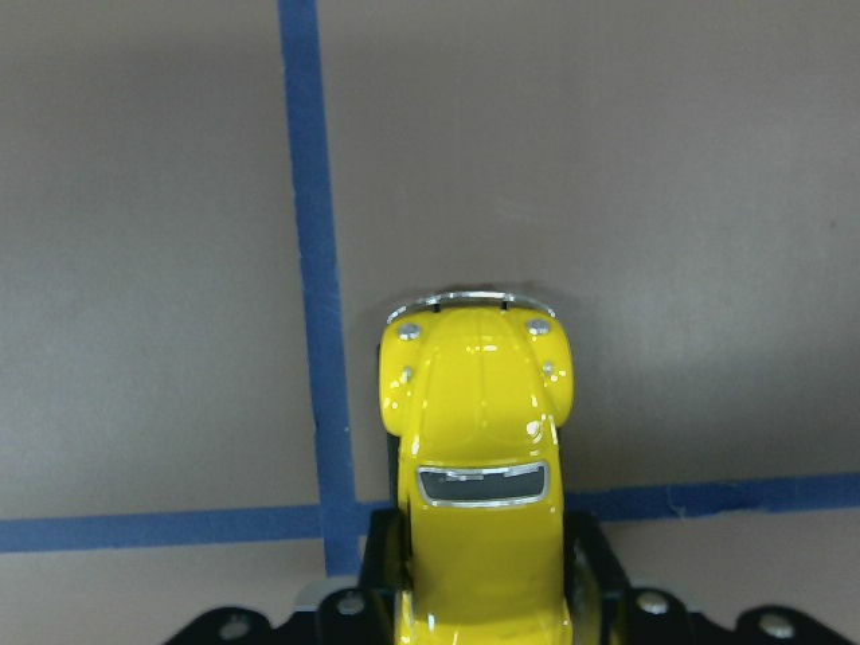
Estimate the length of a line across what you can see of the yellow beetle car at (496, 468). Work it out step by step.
Real size ~ 3.8 cm
Opposite edges: (397, 468), (561, 468)
Apparent size = 561 - 397 = 164 px
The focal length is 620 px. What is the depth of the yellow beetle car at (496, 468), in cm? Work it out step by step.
Depth = focal length * real size / apparent size = 620 * 3.8 / 164 = 14.4 cm
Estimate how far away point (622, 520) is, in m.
0.179
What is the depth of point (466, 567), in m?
0.138
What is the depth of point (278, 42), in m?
0.161
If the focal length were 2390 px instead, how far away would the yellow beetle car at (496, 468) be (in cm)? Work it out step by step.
Depth = focal length * real size / apparent size = 2390 * 3.8 / 164 = 55.4 cm
